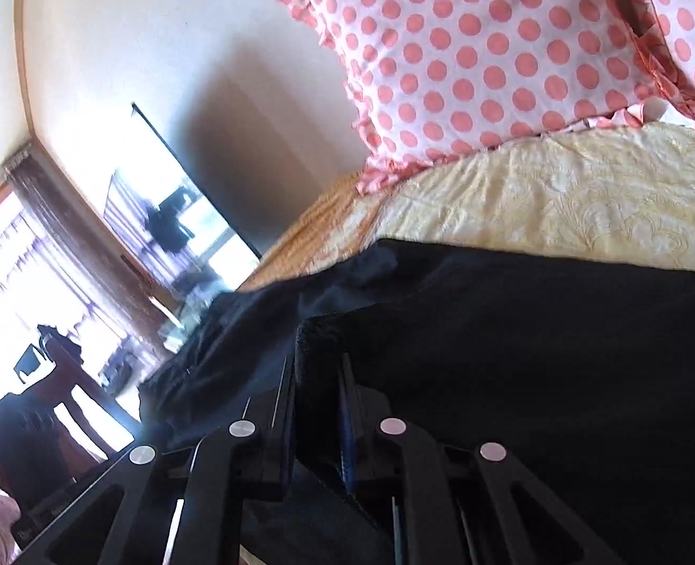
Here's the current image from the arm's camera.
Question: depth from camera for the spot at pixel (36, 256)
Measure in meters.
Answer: I'd estimate 2.605 meters.

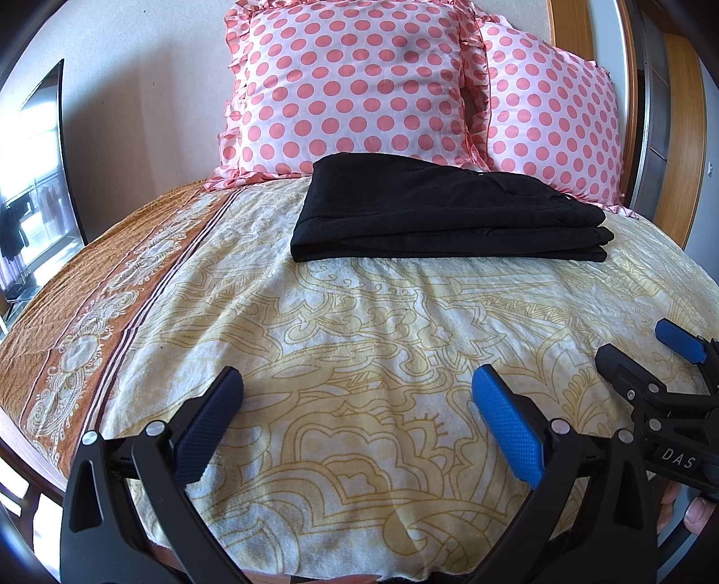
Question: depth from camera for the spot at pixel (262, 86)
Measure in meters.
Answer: I'd estimate 0.360 meters.

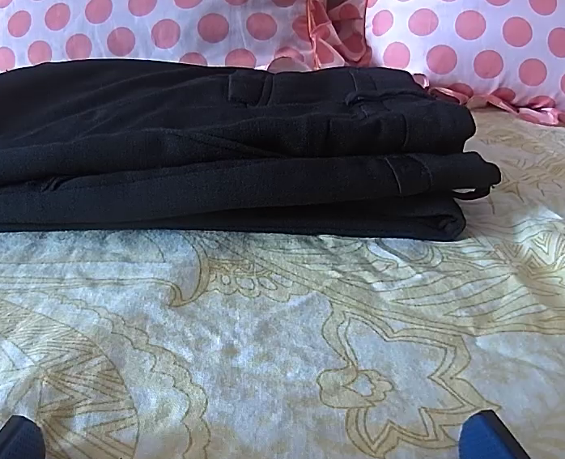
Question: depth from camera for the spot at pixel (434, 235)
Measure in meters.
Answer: I'd estimate 0.207 meters.

